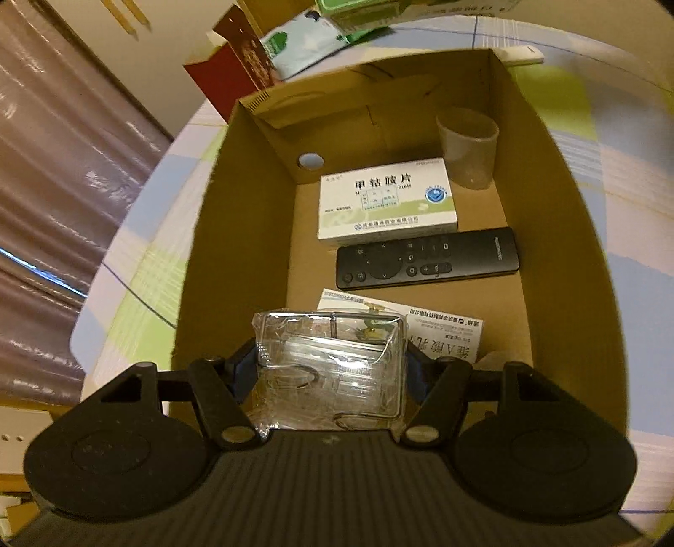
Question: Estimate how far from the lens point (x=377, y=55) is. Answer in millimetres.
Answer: 410 mm, roughly.

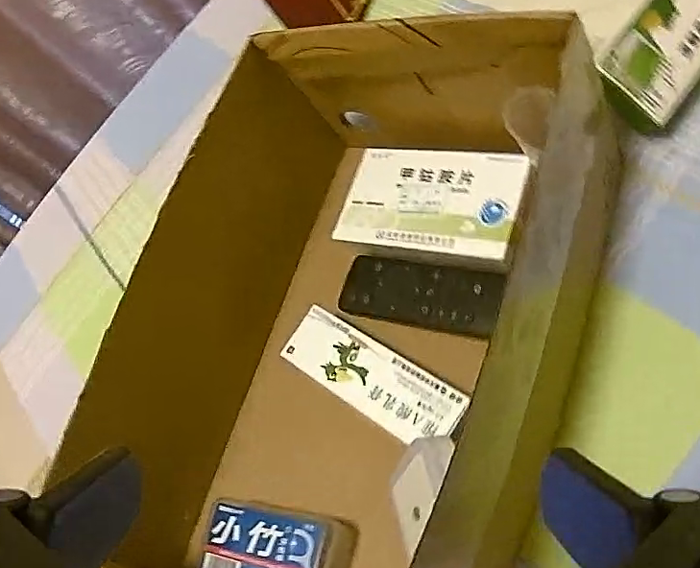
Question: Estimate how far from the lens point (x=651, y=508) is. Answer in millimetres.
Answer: 96 mm, roughly.

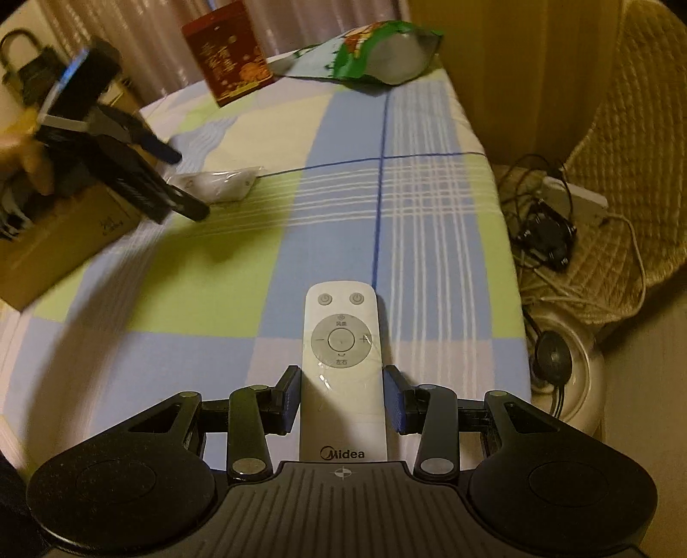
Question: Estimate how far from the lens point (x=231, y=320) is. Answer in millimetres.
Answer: 223 mm, roughly.

